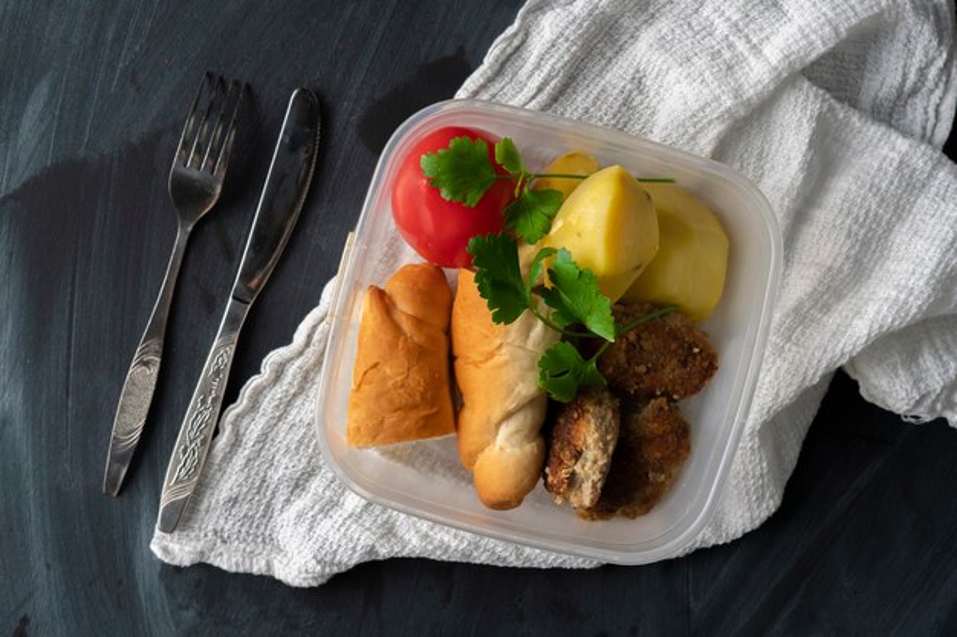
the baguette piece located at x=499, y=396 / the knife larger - the knife
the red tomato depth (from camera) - 573mm
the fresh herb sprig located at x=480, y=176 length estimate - 103mm
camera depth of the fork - 651mm
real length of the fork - 207mm
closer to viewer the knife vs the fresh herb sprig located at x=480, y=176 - the fresh herb sprig
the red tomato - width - 59mm
